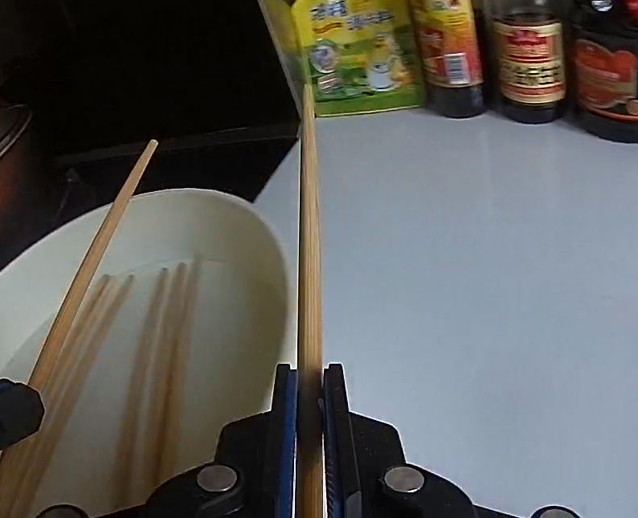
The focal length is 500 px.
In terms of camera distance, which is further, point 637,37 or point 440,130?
point 440,130

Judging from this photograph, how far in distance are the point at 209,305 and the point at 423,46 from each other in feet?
1.010

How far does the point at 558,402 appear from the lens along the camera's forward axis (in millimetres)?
230

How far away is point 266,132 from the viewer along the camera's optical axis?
53.9 centimetres

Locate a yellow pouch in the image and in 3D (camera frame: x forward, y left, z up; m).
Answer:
[357, 39], at (0.482, -0.041, 0.230)

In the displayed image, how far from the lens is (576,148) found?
379 mm

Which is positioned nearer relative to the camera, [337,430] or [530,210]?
[337,430]

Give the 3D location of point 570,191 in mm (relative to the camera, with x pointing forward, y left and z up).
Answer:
(342, -193, 52)

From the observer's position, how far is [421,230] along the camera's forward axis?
1.176ft

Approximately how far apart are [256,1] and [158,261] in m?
0.269

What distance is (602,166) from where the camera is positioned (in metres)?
0.353

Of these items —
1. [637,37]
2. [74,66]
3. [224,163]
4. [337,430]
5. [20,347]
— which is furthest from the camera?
[74,66]

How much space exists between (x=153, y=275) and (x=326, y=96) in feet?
0.941

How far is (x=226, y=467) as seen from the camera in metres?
0.078

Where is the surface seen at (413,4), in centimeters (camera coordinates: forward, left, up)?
(40.7, -8.8, 23.4)

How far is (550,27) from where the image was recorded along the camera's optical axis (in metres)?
0.354

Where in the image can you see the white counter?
(505, 283)

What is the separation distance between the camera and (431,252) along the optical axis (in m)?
0.338

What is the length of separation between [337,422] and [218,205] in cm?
23.7
